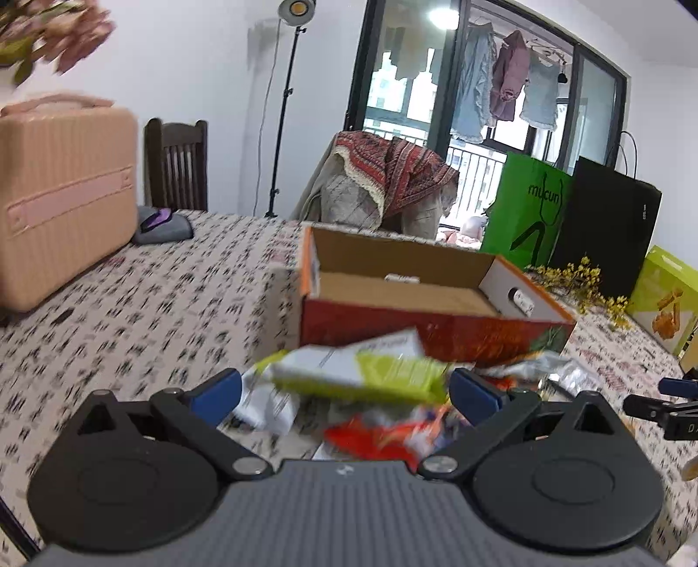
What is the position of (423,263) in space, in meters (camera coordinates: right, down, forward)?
(0.123, -0.044, 0.510)

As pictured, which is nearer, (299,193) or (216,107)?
(216,107)

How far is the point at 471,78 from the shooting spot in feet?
6.967

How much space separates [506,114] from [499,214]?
119.21 inches

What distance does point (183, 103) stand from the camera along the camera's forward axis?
0.844m

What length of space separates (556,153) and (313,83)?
2.859 meters

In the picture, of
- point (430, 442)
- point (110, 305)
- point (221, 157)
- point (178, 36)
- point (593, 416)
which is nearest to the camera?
point (593, 416)

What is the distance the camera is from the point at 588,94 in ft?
7.169

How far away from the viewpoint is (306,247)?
1.251ft

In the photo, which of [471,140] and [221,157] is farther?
[471,140]

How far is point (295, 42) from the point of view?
1347 millimetres

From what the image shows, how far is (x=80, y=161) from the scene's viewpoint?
0.288 m

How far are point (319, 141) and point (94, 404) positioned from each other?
191.3 cm

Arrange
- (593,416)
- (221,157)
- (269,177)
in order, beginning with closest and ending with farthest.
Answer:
(593,416) < (221,157) < (269,177)

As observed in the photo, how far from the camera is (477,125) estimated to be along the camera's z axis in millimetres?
2281

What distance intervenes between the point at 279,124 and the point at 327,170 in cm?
61.2

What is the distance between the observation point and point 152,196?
0.764m

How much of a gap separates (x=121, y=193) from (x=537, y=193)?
0.797 meters

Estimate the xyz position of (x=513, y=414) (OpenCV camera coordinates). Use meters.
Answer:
(0.046, 0.034, 0.077)

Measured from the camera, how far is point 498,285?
1.624ft

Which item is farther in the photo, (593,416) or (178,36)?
(178,36)

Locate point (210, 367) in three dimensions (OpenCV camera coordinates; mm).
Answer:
(-123, 69, 272)

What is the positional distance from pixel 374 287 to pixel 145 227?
0.416 meters
